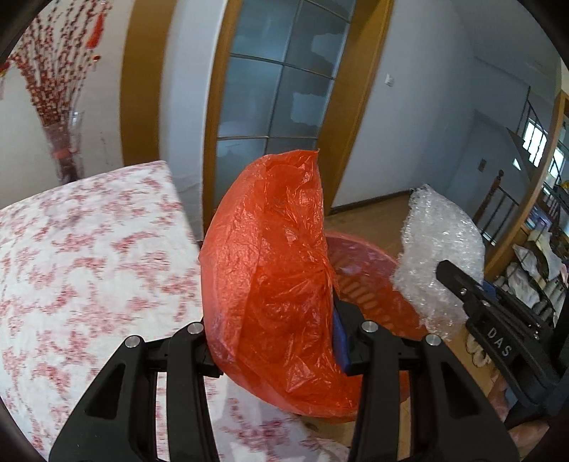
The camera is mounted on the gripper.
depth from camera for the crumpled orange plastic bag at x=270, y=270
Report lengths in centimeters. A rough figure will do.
The range from the camera to the crumpled orange plastic bag at x=270, y=270 is 9 centimetres.
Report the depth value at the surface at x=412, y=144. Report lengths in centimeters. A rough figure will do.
The surface at x=412, y=144 is at a depth of 199 centimetres.
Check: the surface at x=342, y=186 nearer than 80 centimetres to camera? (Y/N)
N.
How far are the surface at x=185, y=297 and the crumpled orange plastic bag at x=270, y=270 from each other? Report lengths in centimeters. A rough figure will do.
Taking depth into account, the surface at x=185, y=297 and the crumpled orange plastic bag at x=270, y=270 are 17 centimetres apart.
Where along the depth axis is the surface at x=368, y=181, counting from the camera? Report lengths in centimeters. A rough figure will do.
The surface at x=368, y=181 has a depth from the camera of 190 centimetres.
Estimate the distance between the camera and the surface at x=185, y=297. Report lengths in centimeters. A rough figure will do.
The depth of the surface at x=185, y=297 is 21 centimetres.
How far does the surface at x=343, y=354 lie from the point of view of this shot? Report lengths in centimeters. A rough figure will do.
Relative to the camera, the surface at x=343, y=354 sits at a depth of 7 centimetres.
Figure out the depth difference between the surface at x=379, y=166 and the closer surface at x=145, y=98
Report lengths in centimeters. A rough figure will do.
The surface at x=379, y=166 is more remote from the camera than the surface at x=145, y=98 by 128 centimetres.
